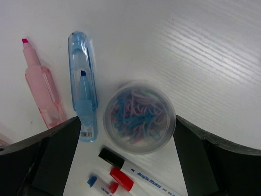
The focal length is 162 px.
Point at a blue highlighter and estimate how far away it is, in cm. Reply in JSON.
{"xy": [83, 95], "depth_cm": 17.4}
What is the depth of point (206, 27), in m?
0.161
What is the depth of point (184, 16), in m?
0.161
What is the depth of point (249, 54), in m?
0.162
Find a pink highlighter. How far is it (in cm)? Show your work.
Location: (40, 87)
Opposite edges: (28, 86), (52, 77)
Apparent size = √((52 - 28)² + (86 - 77)²) = 26 px
Physical size ≈ 2.8 cm
Distance from the camera = focal length · physical size / apparent size = 162 · 2.8 / 26 = 17.4 cm
